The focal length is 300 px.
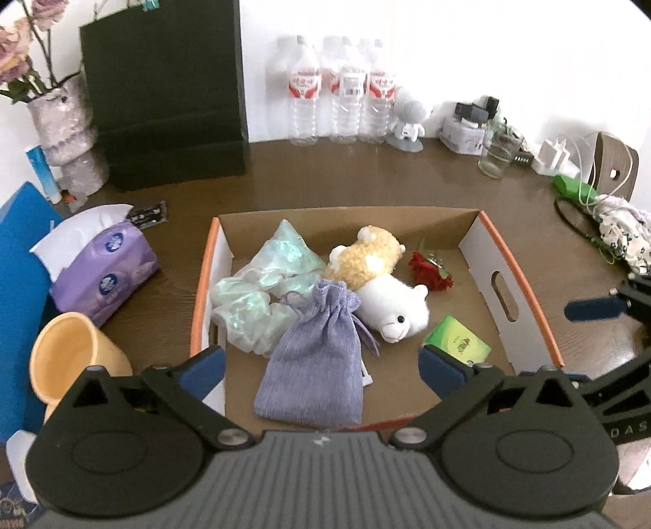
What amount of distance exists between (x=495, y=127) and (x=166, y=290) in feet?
2.27

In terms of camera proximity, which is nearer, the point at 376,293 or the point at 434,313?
the point at 376,293

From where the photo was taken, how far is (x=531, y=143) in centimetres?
64.9

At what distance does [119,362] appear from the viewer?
243 mm

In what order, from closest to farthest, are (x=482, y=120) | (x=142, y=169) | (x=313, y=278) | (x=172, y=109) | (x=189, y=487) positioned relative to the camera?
(x=189, y=487)
(x=313, y=278)
(x=172, y=109)
(x=142, y=169)
(x=482, y=120)

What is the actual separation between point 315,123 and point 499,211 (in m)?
0.38

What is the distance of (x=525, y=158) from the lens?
23.80 inches

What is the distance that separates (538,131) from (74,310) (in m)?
1.10

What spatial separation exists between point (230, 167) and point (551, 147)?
29.18 inches

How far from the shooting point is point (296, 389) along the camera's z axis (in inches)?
9.87

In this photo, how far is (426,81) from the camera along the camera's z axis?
0.53m

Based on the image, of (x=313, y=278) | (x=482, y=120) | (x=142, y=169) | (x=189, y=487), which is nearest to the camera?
(x=189, y=487)

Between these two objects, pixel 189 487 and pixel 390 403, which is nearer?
pixel 189 487

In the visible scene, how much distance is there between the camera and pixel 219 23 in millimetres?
289

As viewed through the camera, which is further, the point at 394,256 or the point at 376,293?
the point at 394,256

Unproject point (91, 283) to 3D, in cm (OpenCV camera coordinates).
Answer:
(-25.6, 1.0, 26.5)

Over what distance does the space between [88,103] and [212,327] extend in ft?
1.56

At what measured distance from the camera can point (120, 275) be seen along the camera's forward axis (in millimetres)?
294

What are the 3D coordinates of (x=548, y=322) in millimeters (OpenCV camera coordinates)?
(314, 68, 335)

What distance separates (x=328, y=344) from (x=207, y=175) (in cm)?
38.4

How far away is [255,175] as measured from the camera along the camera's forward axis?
498 millimetres

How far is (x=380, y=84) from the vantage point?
481 millimetres

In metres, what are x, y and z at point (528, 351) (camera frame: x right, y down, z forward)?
(0.221, 0.083, 0.267)
